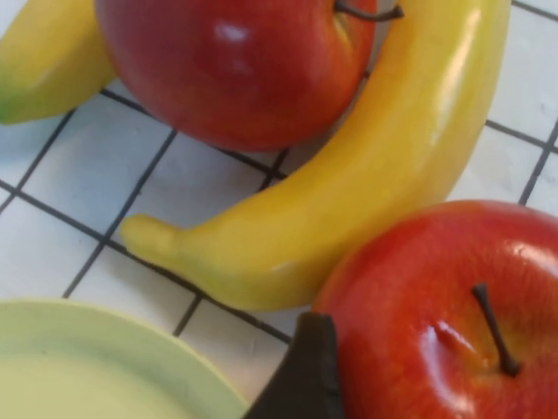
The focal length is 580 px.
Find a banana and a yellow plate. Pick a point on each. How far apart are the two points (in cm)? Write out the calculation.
Banana: at (261, 256), depth ≈ 15.9 cm
Yellow plate: at (91, 387), depth ≈ 18.4 cm
Gap across the image ≈ 6.9 cm
Depth gap = 18.4 − 15.9 = 2.5 cm
Straight-line distance = √(gap across the image² + depth gap²) = √(6.9² + 2.5²) = 7.3 cm
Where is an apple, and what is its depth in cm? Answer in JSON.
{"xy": [467, 310], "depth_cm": 10.6}
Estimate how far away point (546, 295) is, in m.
0.103
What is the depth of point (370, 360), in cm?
10.5
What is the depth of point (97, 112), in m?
0.213
